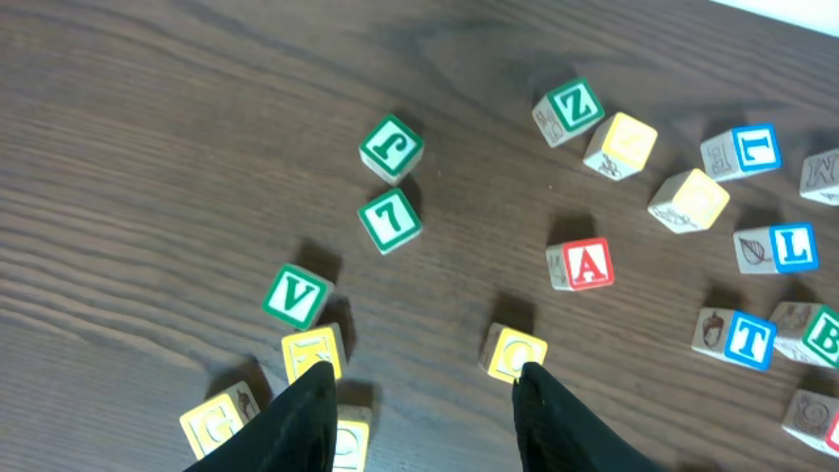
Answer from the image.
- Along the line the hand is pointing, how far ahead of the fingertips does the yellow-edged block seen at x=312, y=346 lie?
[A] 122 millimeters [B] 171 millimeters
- [A] 122 millimeters
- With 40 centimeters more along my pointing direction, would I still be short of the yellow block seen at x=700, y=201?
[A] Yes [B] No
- [B] No
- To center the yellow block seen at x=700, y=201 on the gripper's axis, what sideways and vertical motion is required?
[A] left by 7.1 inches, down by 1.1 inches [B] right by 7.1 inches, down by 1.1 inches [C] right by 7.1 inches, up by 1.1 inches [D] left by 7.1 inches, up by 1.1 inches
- [B] right by 7.1 inches, down by 1.1 inches
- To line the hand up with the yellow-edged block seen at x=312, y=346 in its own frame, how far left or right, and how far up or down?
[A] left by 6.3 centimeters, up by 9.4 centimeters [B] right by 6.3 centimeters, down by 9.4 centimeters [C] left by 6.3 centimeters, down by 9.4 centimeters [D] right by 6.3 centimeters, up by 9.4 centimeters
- [C] left by 6.3 centimeters, down by 9.4 centimeters
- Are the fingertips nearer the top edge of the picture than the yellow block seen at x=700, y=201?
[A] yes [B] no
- [B] no
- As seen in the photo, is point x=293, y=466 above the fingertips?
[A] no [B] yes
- [A] no
